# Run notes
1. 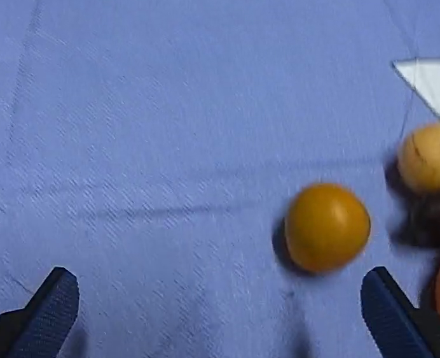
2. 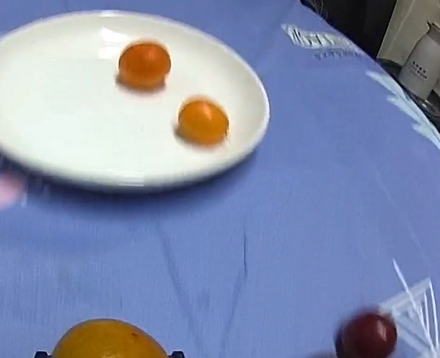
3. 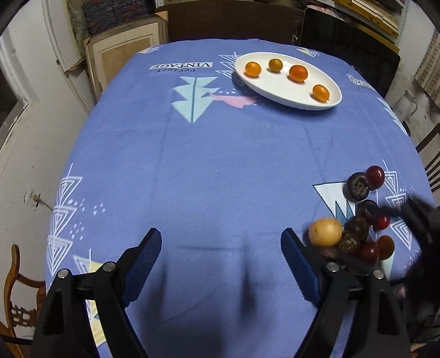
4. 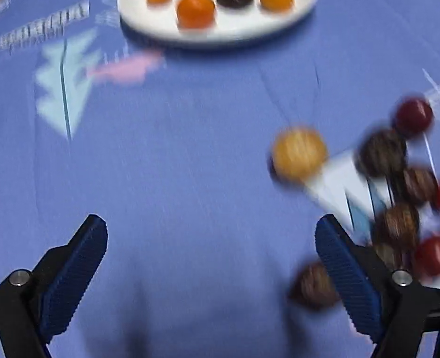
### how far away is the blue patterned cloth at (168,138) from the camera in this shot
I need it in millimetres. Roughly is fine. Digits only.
245

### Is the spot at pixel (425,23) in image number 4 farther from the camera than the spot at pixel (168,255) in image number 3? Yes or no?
Yes

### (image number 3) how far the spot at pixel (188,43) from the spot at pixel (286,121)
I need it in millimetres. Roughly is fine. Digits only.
494

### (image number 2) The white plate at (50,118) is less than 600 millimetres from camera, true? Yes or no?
Yes

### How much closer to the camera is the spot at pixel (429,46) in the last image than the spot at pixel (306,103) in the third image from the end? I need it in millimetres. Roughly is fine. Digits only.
144

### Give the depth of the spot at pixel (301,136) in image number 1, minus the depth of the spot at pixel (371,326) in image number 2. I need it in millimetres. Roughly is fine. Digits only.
-32

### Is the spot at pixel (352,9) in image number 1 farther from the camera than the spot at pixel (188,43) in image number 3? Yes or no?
No

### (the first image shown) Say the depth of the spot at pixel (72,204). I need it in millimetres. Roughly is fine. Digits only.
170

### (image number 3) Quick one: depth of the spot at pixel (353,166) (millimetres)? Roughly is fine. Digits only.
247

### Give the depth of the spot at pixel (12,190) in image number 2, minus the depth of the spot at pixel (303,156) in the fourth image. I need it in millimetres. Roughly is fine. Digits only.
45

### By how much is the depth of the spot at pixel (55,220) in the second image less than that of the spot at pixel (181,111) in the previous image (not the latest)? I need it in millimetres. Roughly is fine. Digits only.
58

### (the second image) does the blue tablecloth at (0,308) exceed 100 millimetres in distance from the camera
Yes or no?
Yes

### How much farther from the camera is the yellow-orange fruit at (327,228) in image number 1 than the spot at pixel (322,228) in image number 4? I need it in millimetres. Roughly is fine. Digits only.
35

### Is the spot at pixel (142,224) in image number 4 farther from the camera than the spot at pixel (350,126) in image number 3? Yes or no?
No

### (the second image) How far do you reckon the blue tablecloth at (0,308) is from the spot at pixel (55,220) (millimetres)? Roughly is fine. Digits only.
71

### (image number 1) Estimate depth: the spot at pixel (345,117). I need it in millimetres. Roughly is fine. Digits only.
201

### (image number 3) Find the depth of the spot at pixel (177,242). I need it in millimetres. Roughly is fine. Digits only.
193

